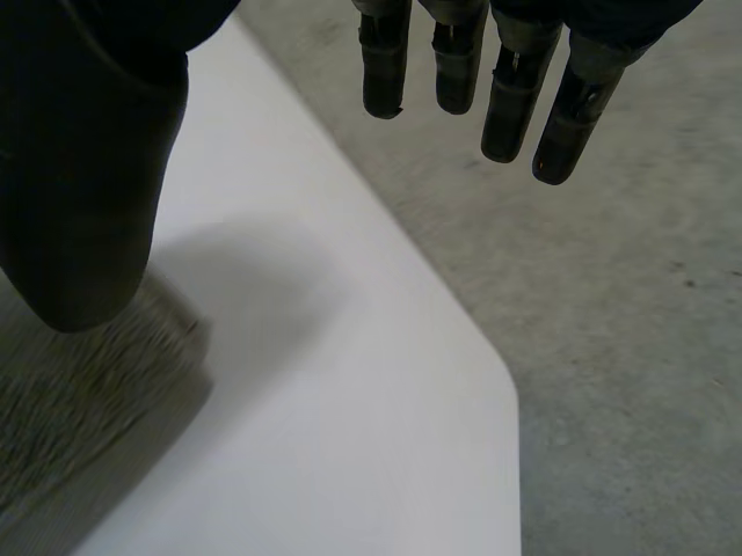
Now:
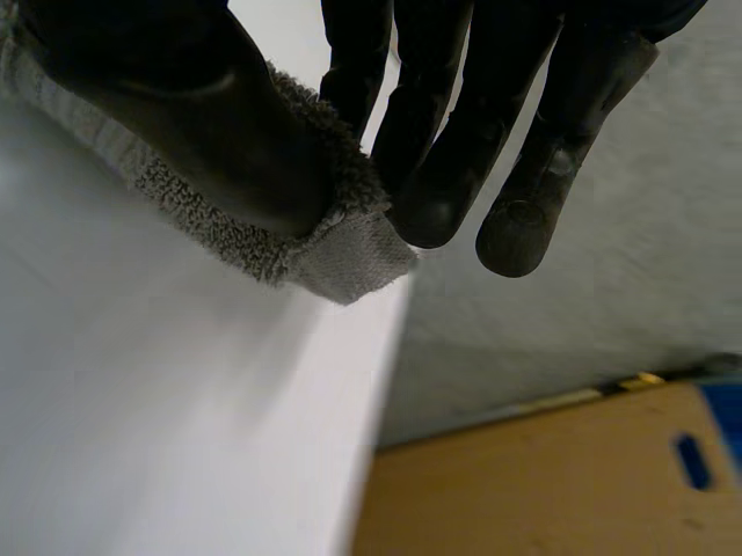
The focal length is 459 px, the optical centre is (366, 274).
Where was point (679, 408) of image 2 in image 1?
out of view
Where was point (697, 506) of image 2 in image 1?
out of view
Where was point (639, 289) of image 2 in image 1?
out of view
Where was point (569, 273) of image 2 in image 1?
[688, 527]
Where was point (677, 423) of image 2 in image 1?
out of view
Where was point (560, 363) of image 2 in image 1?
out of view
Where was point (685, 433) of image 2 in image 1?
out of view
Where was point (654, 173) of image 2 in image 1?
out of view
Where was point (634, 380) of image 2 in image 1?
out of view
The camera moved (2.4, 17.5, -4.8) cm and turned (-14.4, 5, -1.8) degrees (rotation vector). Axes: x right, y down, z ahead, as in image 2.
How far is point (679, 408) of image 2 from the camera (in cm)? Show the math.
Same point in image 1: out of view, so can't triangulate
Estimated depth ≈ 76.8 cm
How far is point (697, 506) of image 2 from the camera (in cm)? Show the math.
Same point in image 1: out of view, so can't triangulate
Estimated depth ≈ 66.9 cm
